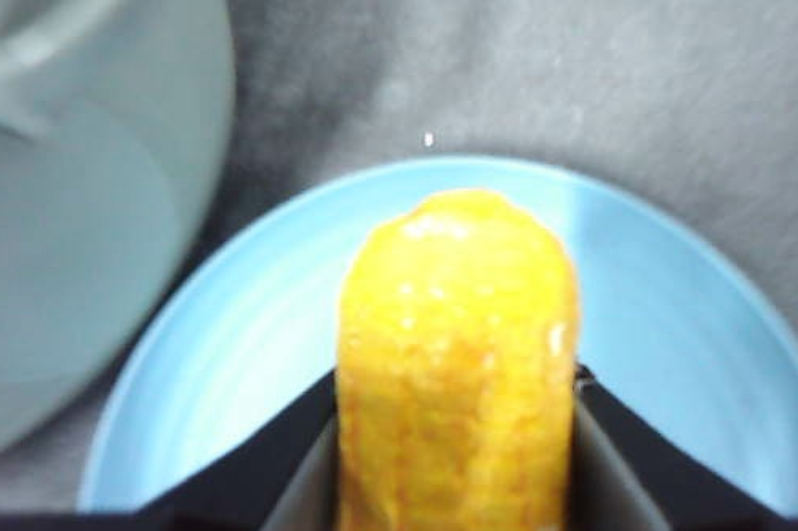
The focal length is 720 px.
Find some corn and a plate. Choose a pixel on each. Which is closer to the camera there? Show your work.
Corn: at (459, 301), depth: about 9.5 cm
Plate: at (683, 338), depth: about 20.4 cm
Depths: 9.5 < 20.4
Closer to the camera: corn
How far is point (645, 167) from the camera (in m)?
0.227
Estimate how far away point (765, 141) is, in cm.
22.4
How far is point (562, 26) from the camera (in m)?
0.246
